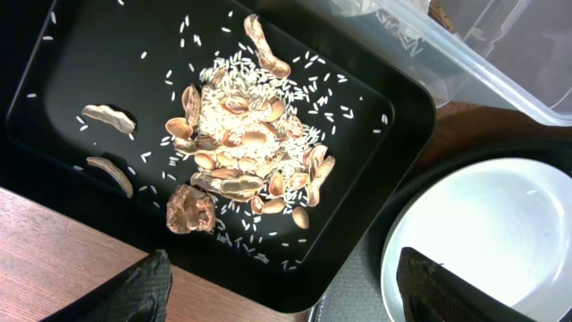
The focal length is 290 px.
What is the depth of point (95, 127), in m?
0.21
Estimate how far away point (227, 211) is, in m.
0.23
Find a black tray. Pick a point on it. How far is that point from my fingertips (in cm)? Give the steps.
Where the fingertips would meet: pixel (283, 264), depth ≈ 9.5 cm
Black tray: pixel (86, 70), depth ≈ 20.2 cm
Forward = object depth - fingertip depth = 20.2 - 9.5 = 10.7 cm
Right of the fingertips ≈ -14.0 cm
Down from the fingertips ≈ -9.8 cm
Total distance = sqrt(forward^2 + right^2 + down^2) = sqrt(10.7^2 + (-14.0)^2 + (-9.8)^2) = 20.2 cm
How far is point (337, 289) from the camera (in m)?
0.26
